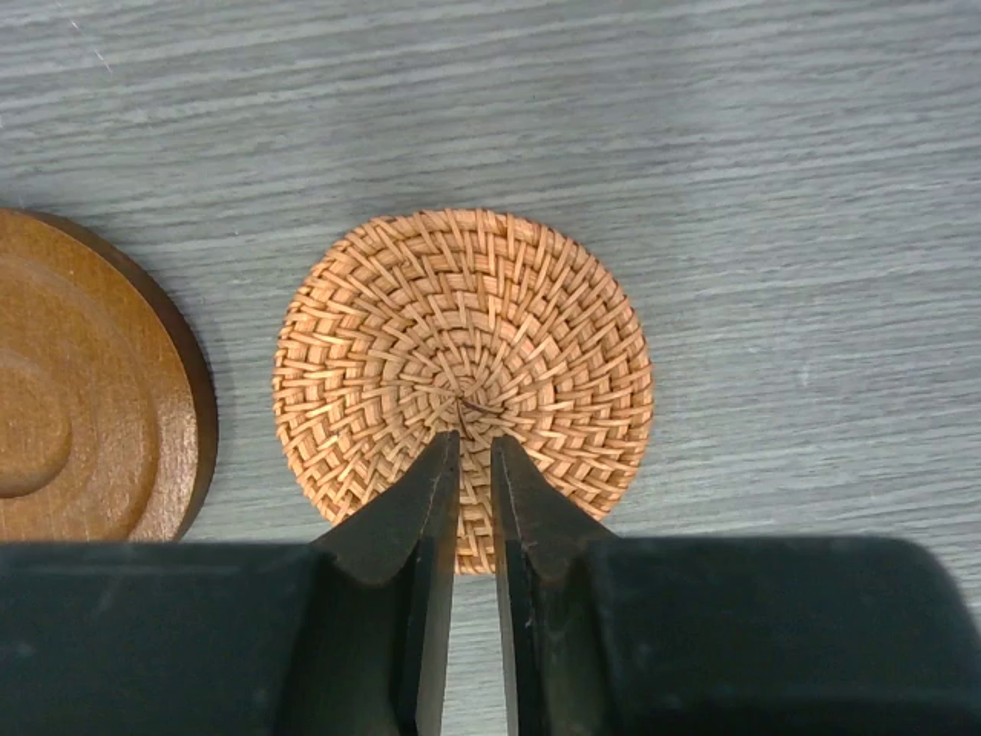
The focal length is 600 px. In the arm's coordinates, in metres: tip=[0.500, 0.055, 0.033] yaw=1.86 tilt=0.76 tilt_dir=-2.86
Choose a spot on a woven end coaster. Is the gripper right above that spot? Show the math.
Woven end coaster: pixel (475, 322)
Spot straight below the gripper: (473, 441)
Gap right in the picture ≈ 0.001 m
Gap up in the picture ≈ 0.030 m
Picture right, in the arm's axes = (cos(yaw), sin(yaw)) = (cos(1.86), sin(1.86)) = (-0.285, 0.958)
Picture up, in the arm's axes = (-sin(yaw), cos(yaw)) = (-0.958, -0.285)
Move = gap right · picture right + gap up · picture up = 0.001 · (-0.285, 0.958) + 0.030 · (-0.958, -0.285) = (-0.029, -0.008) m
Goal = tip + move = (0.500, 0.055) + (-0.029, -0.008) = (0.471, 0.047) m
Length of the move = √((-0.029)² + (-0.008)²) = 0.030 m
Lined up (within 0.02 m)? 0.030 ≥ 0.02, so no
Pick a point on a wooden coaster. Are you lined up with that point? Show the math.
Wooden coaster: pixel (108, 397)
Spot straight below the gripper: (473, 441)
Gap right in the picture ≈ -0.093 m
Gap up in the picture ≈ 0.012 m
Picture right, in the arm's axes = (cos(yaw), sin(yaw)) = (cos(1.86), sin(1.86)) = (-0.285, 0.958)
Picture up, in the arm's axes = (-sin(yaw), cos(yaw)) = (-0.958, -0.285)
Move = gap right · picture right + gap up · picture up = -0.093 · (-0.285, 0.958) + 0.012 · (-0.958, -0.285) = (0.015, -0.093) m
Goal = tip + move = (0.500, 0.055) + (0.015, -0.093) = (0.515, -0.038) m
Length of the move = √(0.015² + (-0.093)²) = 0.094 m
Lined up (within 0.02 m)? 0.094 ≥ 0.02, so no
